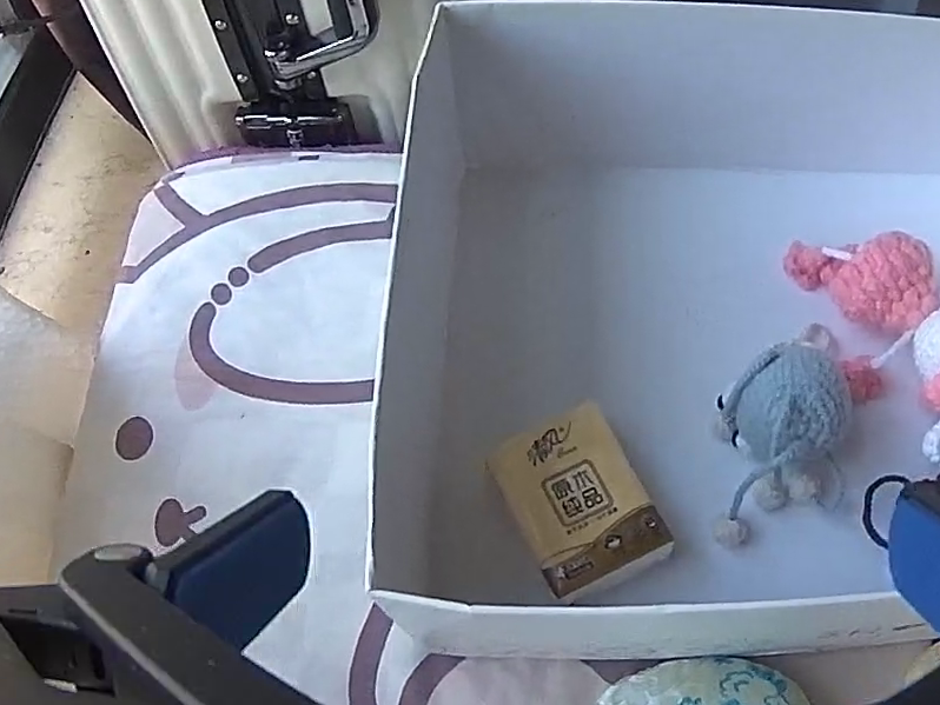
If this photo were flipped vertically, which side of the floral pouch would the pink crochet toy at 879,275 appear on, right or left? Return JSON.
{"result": "right"}
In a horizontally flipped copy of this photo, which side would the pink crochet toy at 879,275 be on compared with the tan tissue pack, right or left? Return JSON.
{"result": "left"}
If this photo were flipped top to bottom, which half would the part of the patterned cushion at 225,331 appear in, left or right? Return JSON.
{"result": "left"}
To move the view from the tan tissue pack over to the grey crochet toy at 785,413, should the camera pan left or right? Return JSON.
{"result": "right"}
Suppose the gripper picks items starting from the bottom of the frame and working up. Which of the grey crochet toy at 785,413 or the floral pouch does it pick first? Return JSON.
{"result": "the floral pouch"}
